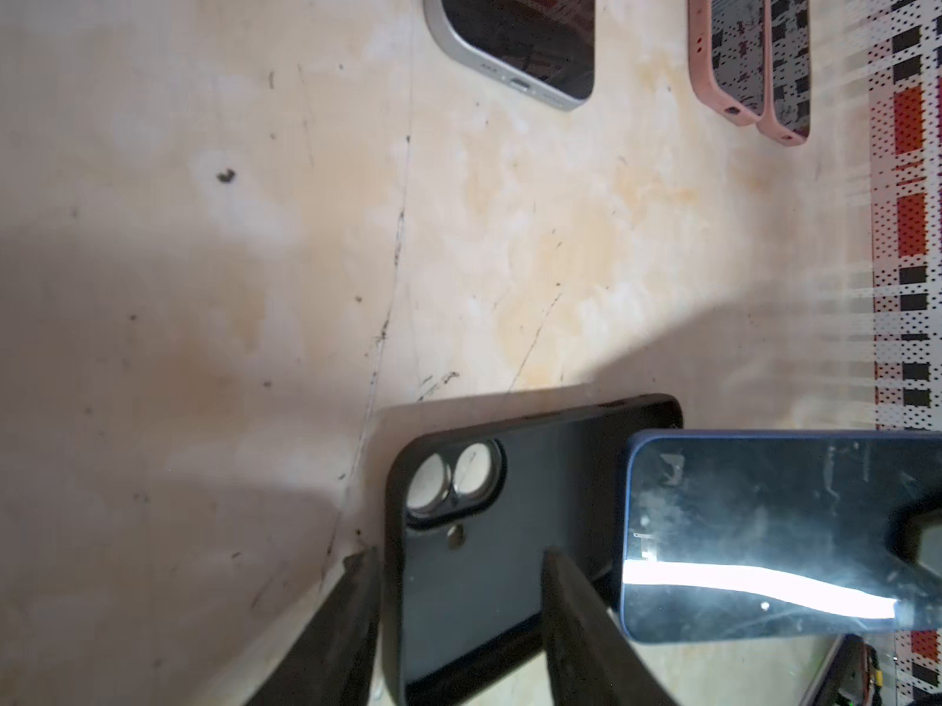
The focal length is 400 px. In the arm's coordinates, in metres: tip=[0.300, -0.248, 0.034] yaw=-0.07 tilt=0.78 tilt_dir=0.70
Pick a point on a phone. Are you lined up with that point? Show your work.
Phone: pixel (774, 519)
Going straight down, the gripper lands at: (411, 546)
Error right in the image ≈ 0.127 m
Error up in the image ≈ -0.006 m (measured in the arm's xy plane; from this camera angle, the point appears above the landing spot)
Image right, in the arm's axes = (cos(yaw), sin(yaw)) = (cos(-0.07), sin(-0.07)) = (0.998, -0.070)
Image up, in the arm's axes = (-sin(yaw), cos(yaw)) = (0.070, 0.998)
Move = error right · image right + error up · image up = 0.127 · (0.998, -0.070) + (-0.006) · (0.070, 0.998) = (0.126, -0.015) m
Target = tip + move = (0.300, -0.248) + (0.126, -0.015) = (0.426, -0.263) m
Distance to move = √(0.126² + (-0.015)²) = 0.127 m
Lined up (within 0.02 m)? 0.127 ≥ 0.02, so no
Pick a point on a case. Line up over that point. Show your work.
Case: pixel (499, 550)
Going straight down, the gripper lands at: (411, 546)
Error right in the image ≈ 0.033 m
Error up in the image ≈ -0.010 m
Image right, in the arm's axes = (cos(yaw), sin(yaw)) = (cos(-0.07), sin(-0.07)) = (0.998, -0.070)
Image up, in the arm's axes = (-sin(yaw), cos(yaw)) = (0.070, 0.998)
Move = error right · image right + error up · image up = 0.033 · (0.998, -0.070) + (-0.010) · (0.070, 0.998) = (0.032, -0.012) m
Target = tip + move = (0.300, -0.248) + (0.032, -0.012) = (0.332, -0.260) m
Distance to move = √(0.032² + (-0.012)²) = 0.034 m
Lined up before the move (within 0.02 m)? 0.034 ≥ 0.02, so no
